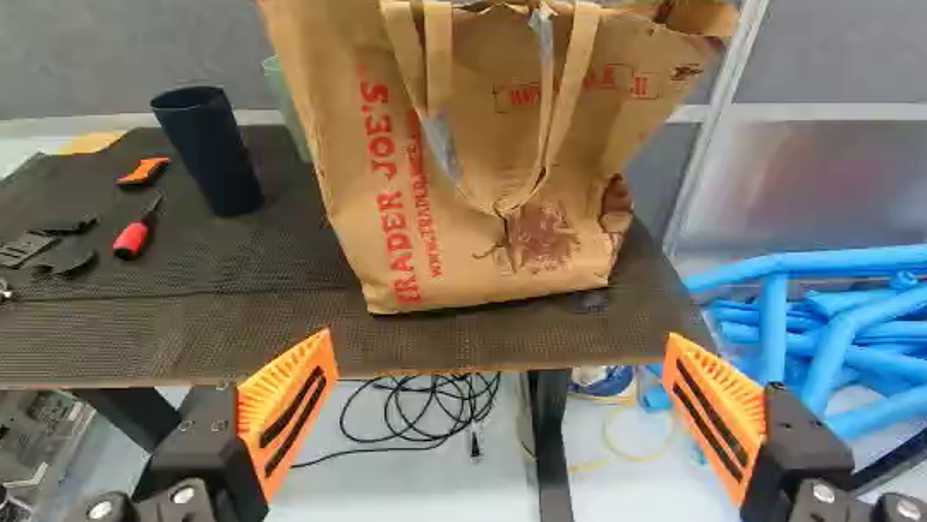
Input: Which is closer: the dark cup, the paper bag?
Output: I'd say the paper bag.
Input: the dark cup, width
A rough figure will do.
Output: Probably around 8 centimetres.
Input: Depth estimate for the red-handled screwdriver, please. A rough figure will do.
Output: Roughly 54 centimetres from the viewpoint.
